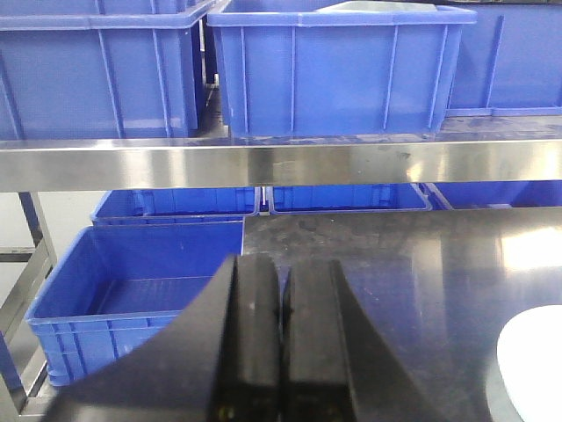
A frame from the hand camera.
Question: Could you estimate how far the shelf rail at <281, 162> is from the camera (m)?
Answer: 0.575 m

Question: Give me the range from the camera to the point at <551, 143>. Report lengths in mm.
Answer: 576 mm

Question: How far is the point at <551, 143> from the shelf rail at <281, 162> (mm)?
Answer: 357 mm

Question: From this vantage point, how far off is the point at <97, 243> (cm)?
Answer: 109.3 cm

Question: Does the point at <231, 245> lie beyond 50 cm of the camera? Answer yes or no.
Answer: Yes

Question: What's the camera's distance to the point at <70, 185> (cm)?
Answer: 58.0 cm

